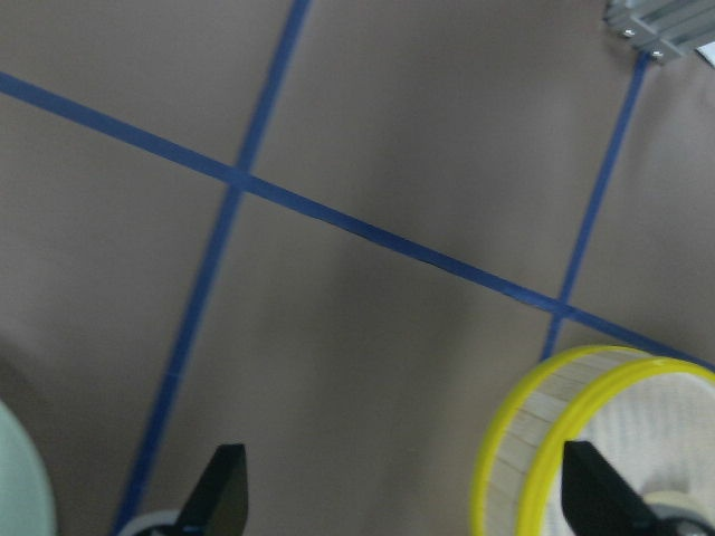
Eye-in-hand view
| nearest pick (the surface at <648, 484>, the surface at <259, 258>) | The surface at <259, 258> |
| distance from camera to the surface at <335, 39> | 320 mm |
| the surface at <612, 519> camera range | 116 mm |
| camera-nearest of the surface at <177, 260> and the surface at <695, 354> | The surface at <177, 260> |
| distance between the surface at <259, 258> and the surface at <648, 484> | 320 mm |
